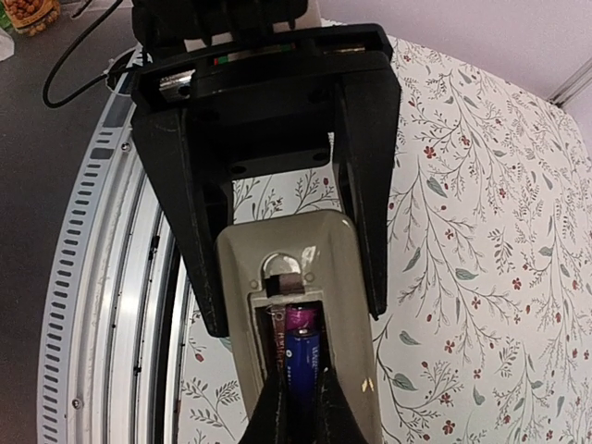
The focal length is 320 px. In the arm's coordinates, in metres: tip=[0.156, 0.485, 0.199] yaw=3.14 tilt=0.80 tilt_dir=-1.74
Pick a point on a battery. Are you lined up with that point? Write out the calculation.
Battery: at (301, 316)
Where the gripper would land, going straight down: (267, 348)
Offset right in the image ≈ -0.001 m
Offset up in the image ≈ 0.022 m
Image right, in the arm's axes = (cos(yaw), sin(yaw)) = (cos(3.14), sin(3.14)) = (-1.000, 0.002)
Image up, in the arm's axes = (-sin(yaw), cos(yaw)) = (-0.002, -1.000)
Move = offset right · image right + offset up · image up = -0.001 · (-1.000, 0.002) + 0.022 · (-0.002, -1.000) = (0.001, -0.022) m
Target = tip + move = (0.156, 0.485) + (0.001, -0.022) = (0.157, 0.463) m
Length of the move = √(0.001² + (-0.022)²) = 0.022 m
Lined up (within 0.02 m)? 0.022 ≥ 0.02, so no
